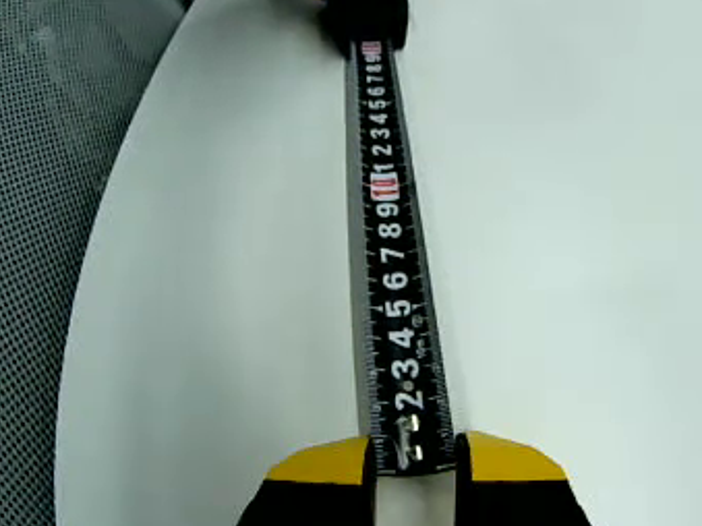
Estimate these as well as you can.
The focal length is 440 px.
Relative to the camera, pixel (502, 402) sits at a depth of 5.1 inches.
Measured point to point, pixel (460, 355) and pixel (502, 402) are 0.8 inches apart.
Pixel (216, 125) has a depth from the camera of 8.5 inches.
Taking depth into account, pixel (653, 241) and pixel (216, 125) are 8.4 inches apart.
The depth of pixel (649, 212) is 5.8 inches.
The scene depth at pixel (230, 251) is 6.9 inches.
The camera sees pixel (601, 189) at a depth of 6.2 inches.
Pixel (653, 241) has a depth from the camera of 5.6 inches.
